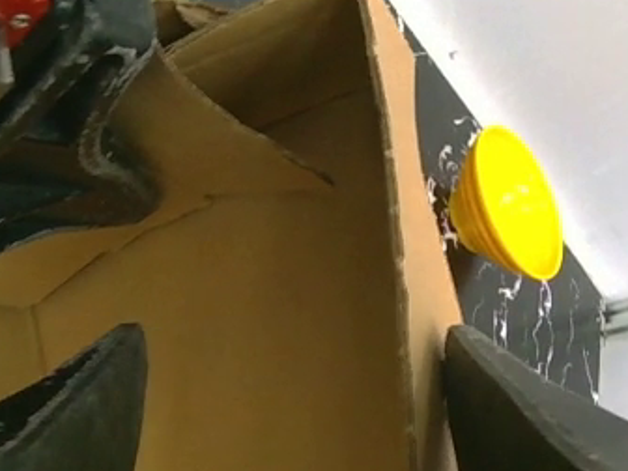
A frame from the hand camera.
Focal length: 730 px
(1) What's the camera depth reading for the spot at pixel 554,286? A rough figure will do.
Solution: Its depth is about 69 cm.
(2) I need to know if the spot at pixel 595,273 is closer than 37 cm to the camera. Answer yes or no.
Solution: No.
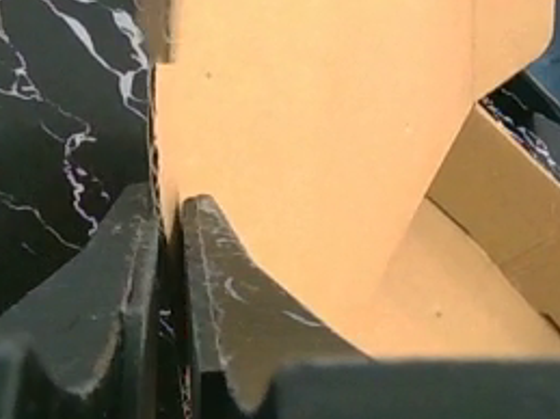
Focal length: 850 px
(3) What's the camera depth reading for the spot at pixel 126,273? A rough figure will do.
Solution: Its depth is about 10 cm.
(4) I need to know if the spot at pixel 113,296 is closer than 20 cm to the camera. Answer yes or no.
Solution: Yes.
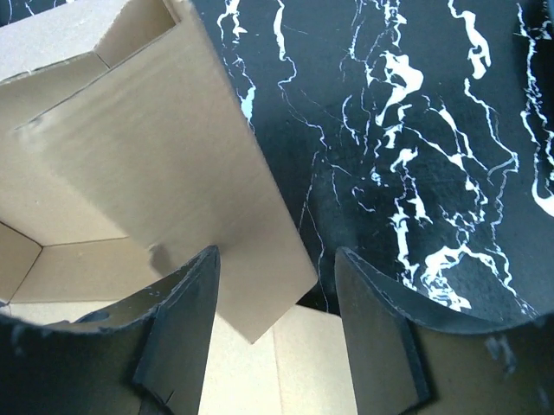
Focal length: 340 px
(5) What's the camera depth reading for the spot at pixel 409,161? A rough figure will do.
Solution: Its depth is about 25 cm.
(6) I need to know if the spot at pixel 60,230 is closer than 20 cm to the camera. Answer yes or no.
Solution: No.
